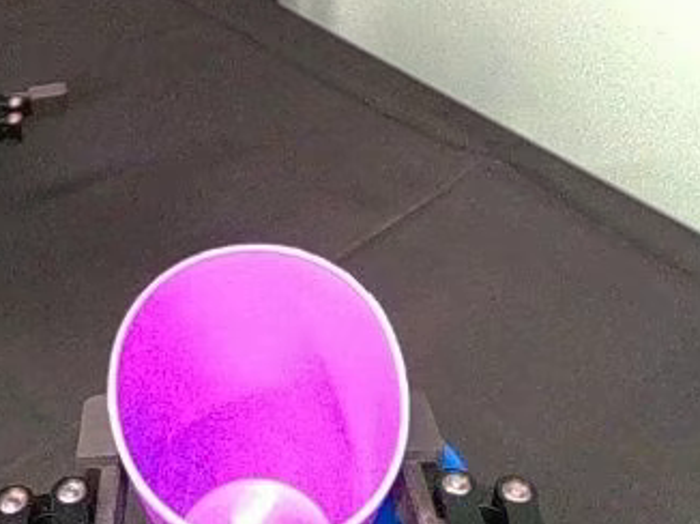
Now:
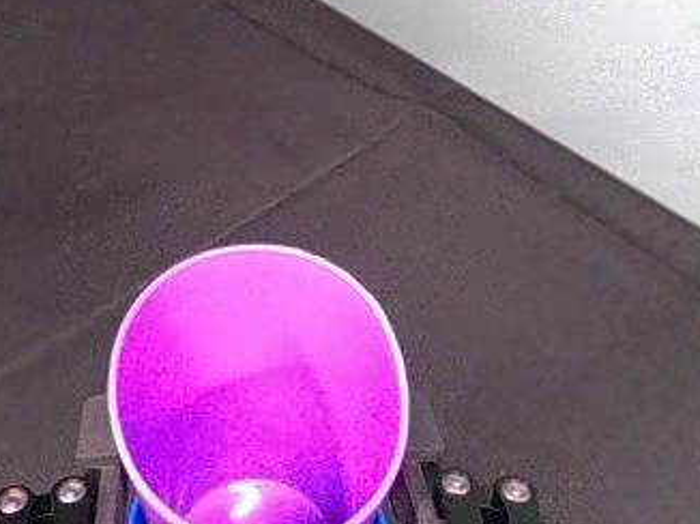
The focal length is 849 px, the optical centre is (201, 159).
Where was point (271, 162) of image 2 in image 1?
[351, 209]
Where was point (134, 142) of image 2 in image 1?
[228, 194]
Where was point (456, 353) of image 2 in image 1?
[525, 373]
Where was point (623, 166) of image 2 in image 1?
[686, 211]
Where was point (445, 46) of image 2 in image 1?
[507, 101]
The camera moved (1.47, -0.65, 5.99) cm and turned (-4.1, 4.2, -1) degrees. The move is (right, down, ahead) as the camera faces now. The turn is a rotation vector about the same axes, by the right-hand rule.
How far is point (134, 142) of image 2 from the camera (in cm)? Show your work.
In image 1: (228, 194)
Lens distortion: small
With the camera's turn undone = (228, 194) rotated by (4.1, -4.2, 1) degrees = (166, 133)
Shift in x = 166 − 134 = 32 px
Pixels from centre = 166 − 201 = -35 px
Depth = (focal length × move right − pixels from centre × move ahead) / shift = (849 × 1.47 − (-35) × 5.99) / 32 = (1248.03 − (-209.65)) / 32 = 1457.68 / 32 = 45.6 cm
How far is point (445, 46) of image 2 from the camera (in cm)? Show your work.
In image 1: (507, 101)
Lens distortion: small
With the camera's turn undone = (507, 101) rotated by (4.1, -4.2, 1) degrees = (442, 46)
Shift in x = 442 − 445 = -3 px, too small to triangulate
Estimated depth ≈ 83.8 cm
